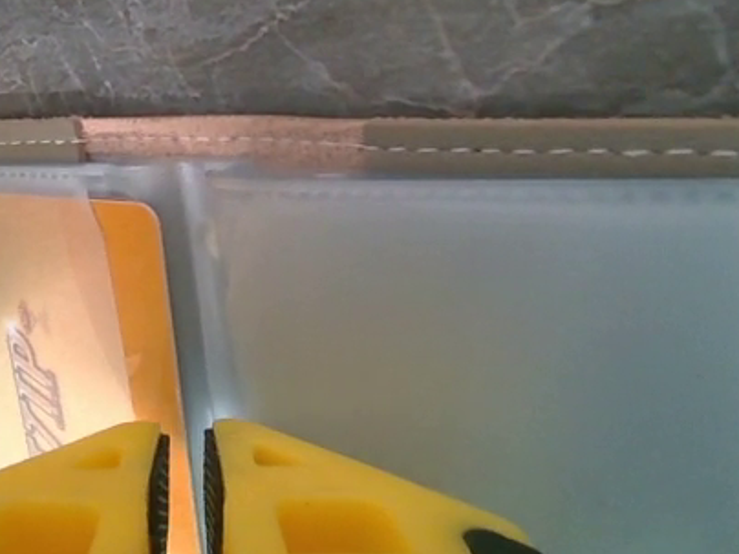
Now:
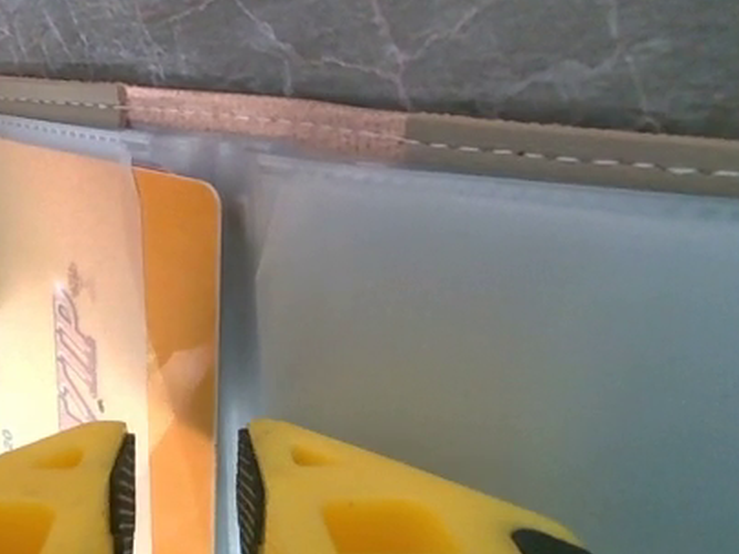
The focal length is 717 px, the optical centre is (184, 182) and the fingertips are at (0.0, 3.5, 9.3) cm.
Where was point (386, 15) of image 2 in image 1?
[457, 49]
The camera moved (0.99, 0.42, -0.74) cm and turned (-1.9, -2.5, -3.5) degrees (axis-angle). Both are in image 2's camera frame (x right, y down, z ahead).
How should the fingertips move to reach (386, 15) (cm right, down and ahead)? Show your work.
Same point in image 1: (457, 49)
Lens distortion: small
With the camera's turn undone = (457, 49) rotated by (1.9, 2.5, 3.5) degrees = (504, 40)
Disparity in x = 504 - 386 = 118 px
Pixels from centre = 504 - 184 = 320 px
Depth = (focal length × move right - pixels from centre × move ahead) / disparity = (717 × 0.99 - 320 × (-0.74)) / 118 = (709.83 - (-236.8)) / 118 = 946.63 / 118 = 8.0 cm
Right of the camera = (x - centre x) × depth / focal length = (386 - 184) × 8.0 / 717 = 2.3 cm
Down from the camera = (y - centre y) × depth / focal length = (15 - 182) × 8.0 / 717 = -1.9 cm
From the fingertips = (right, down, depth) - fingertips = (2.3, -1.9, 8.0) - (0.0, 3.5, 9.3) = (2.3, -5.4, -1.3) cm
Would the fingertips close on that exact spot? no
